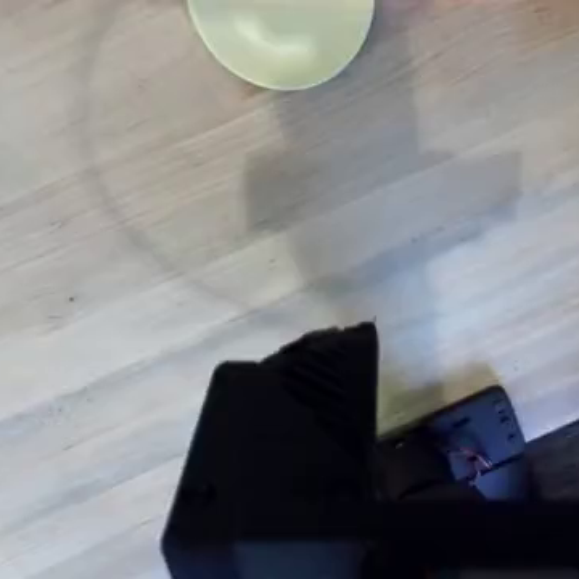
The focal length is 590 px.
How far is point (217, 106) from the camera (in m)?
0.388
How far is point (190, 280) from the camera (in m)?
0.428
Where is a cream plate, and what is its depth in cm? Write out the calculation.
Position in the image: (282, 37)
Edges: (205, 45), (362, 45)
Size in the image = 362 - 205 = 157 px
Actual size: about 10.0 cm
Distance = focal length * actual size / size in the image = 590 * 10.0 / 157 = 37.6 cm
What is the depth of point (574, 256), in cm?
46.9
